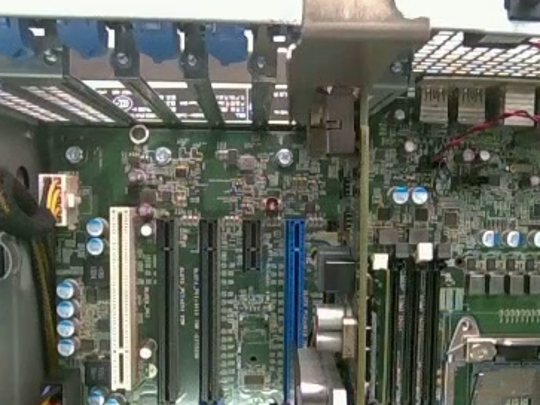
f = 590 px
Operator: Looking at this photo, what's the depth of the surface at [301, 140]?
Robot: Approximately 28.8 cm
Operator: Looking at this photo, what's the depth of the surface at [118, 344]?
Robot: Approximately 27.2 cm
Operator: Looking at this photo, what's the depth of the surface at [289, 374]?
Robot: Approximately 28.3 cm
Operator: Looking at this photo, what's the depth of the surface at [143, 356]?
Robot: Approximately 27.8 cm
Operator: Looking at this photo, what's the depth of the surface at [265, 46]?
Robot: Approximately 17.8 cm
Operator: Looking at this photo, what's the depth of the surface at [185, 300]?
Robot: Approximately 28.4 cm
